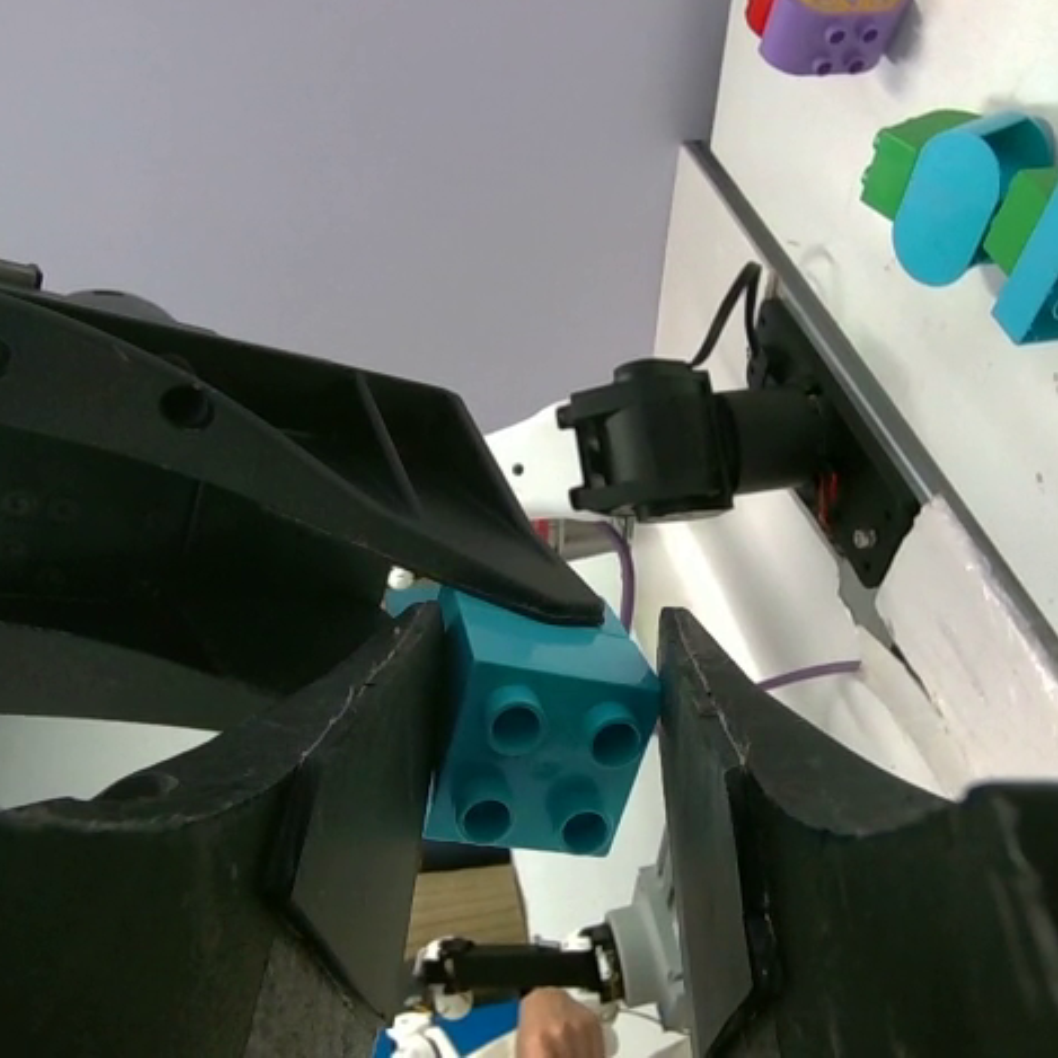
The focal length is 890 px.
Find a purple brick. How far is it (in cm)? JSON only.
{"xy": [831, 23], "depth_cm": 38.8}
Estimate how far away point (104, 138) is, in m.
0.609
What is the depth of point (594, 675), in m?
0.131
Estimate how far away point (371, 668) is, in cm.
10.8
